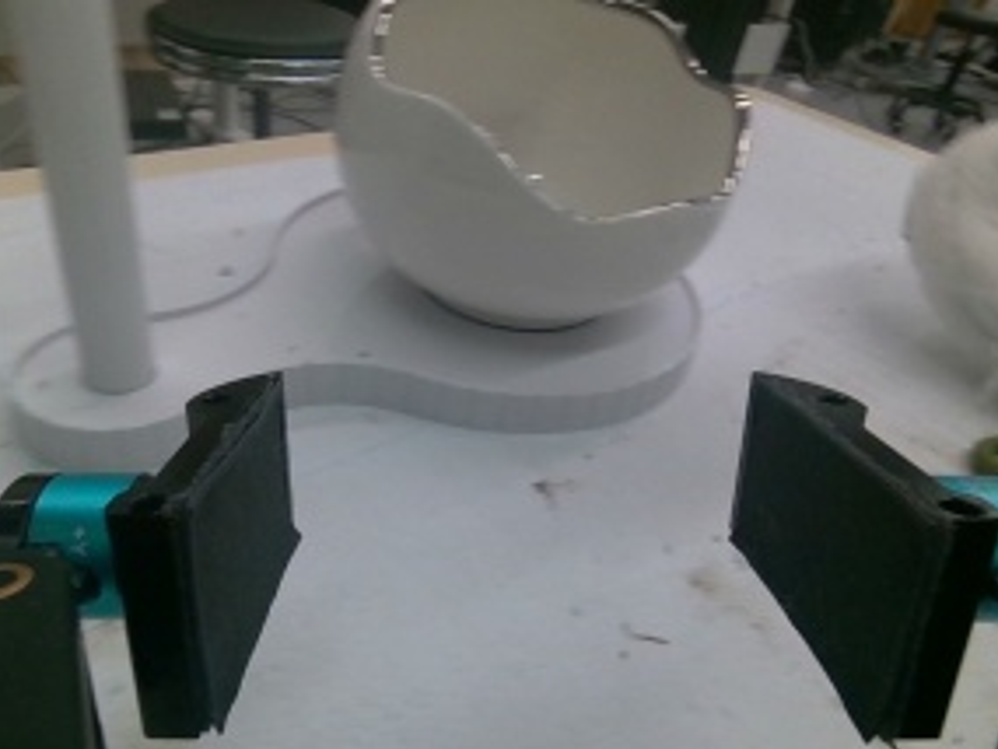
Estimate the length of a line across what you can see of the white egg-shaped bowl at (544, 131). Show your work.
Real size ≈ 13.0 cm
Edges: (341, 164), (740, 164)
Apparent size = 740 - 341 = 399 px
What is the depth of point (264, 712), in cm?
16.2
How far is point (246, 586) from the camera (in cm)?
9.0
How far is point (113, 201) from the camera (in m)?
0.185
